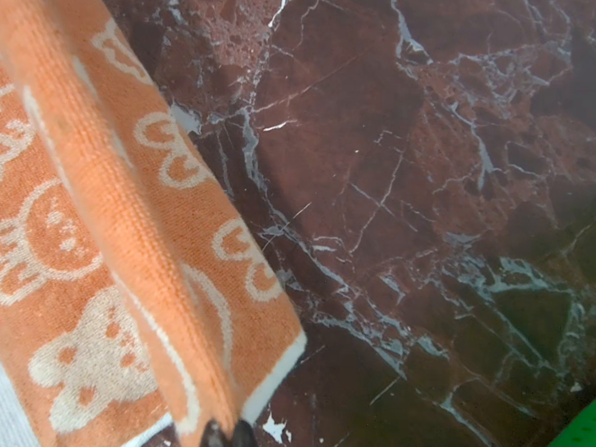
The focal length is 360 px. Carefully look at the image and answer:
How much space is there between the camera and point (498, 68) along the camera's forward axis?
26.0 cm

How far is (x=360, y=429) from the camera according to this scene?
19.0 cm

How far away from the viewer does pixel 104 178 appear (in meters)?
0.10

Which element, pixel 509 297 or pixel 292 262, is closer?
pixel 292 262

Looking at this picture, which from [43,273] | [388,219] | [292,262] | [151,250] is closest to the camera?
[151,250]

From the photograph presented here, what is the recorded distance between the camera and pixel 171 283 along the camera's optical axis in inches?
3.86

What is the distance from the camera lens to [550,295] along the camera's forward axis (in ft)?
0.78

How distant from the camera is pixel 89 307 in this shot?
0.15 m

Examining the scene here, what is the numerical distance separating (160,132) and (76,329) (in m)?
0.09

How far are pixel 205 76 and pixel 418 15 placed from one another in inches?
5.62

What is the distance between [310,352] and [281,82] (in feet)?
0.47

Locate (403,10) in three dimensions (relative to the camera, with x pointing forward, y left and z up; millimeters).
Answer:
(250, -63, 126)

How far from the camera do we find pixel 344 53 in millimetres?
231

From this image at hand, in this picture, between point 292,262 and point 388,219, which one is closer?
point 292,262

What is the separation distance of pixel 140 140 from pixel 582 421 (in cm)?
24.6

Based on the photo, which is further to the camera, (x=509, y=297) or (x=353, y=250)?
(x=509, y=297)

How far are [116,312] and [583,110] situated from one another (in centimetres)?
30.2

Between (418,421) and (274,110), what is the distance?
6.76 inches

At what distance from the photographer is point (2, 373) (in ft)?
0.46

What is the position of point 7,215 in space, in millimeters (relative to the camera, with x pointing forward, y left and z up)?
(150, 139, 4)

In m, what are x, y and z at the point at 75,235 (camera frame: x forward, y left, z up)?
(0.157, 0.107, -0.005)

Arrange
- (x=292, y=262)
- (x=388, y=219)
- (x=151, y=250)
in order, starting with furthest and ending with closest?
(x=388, y=219) → (x=292, y=262) → (x=151, y=250)

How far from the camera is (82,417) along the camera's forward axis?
0.14m
